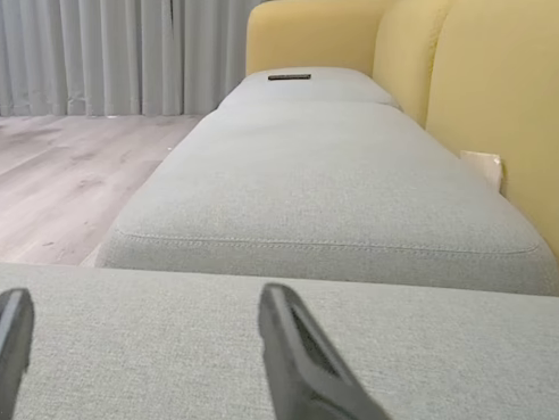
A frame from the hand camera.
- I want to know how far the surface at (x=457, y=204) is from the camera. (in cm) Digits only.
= 80.2
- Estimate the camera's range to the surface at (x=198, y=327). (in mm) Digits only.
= 385
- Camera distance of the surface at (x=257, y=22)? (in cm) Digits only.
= 299.6
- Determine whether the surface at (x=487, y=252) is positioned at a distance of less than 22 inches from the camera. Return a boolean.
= false
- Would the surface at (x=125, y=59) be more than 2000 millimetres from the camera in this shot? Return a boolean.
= true
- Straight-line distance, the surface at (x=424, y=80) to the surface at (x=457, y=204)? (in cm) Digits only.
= 102.1
